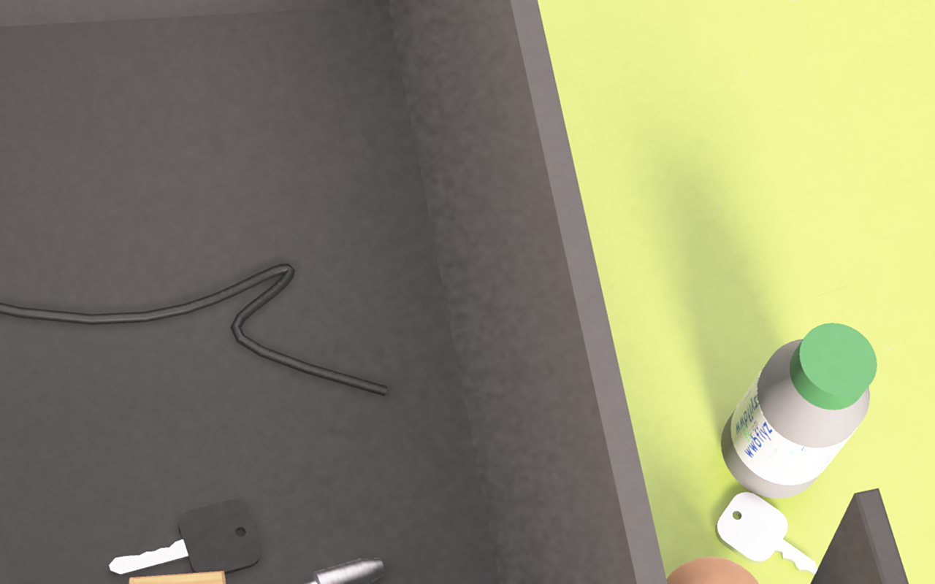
If I'm looking through this camera, how far away is the key at [204, 542]? -> Depth: 958 mm.
From the camera, how far is the bottle at [800, 411]? -> Somewhere near 958 mm.
What's the camera's distance to the spot at [411, 26]? -> Estimated at 1044 mm.
Next, the distance between the key at [204, 542] and the bottle at [800, 411]. -> It comes to 228 mm.
Tell me the distance between the camera and the spot at [13, 489]. -> That's 957 mm.
